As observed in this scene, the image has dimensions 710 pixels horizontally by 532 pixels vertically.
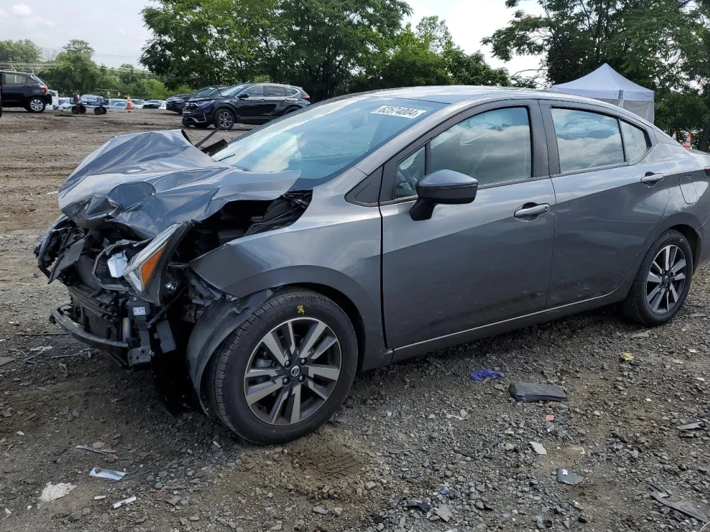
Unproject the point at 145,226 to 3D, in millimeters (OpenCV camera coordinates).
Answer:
(-948, -180, 3019)

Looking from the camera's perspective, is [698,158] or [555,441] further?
[698,158]

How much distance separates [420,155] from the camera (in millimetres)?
3471

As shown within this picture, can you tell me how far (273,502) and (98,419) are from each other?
1146 mm

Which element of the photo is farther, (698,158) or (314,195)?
(698,158)

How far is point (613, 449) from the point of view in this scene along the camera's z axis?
323 centimetres

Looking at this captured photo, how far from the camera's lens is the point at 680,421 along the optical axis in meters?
3.48

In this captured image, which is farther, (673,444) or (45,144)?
(45,144)

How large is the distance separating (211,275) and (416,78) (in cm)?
3954

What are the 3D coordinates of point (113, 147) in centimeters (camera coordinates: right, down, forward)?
(-141, -70, 390)

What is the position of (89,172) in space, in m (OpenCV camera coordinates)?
(-1.48, -0.52, 3.74)

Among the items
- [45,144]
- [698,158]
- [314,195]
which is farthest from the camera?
[45,144]

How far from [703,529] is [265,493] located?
1811 millimetres

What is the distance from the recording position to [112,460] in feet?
10.1

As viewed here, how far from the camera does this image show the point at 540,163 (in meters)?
3.90

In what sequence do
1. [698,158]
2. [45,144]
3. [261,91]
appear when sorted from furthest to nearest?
[261,91] > [45,144] > [698,158]

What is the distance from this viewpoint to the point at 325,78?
42.4 m

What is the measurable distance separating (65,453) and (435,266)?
1.99m

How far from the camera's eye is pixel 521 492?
9.52 ft

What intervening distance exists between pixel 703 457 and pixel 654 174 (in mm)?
2032

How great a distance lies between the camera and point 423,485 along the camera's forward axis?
2940 millimetres

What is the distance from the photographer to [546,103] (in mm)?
4014

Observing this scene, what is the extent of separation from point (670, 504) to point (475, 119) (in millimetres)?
2174
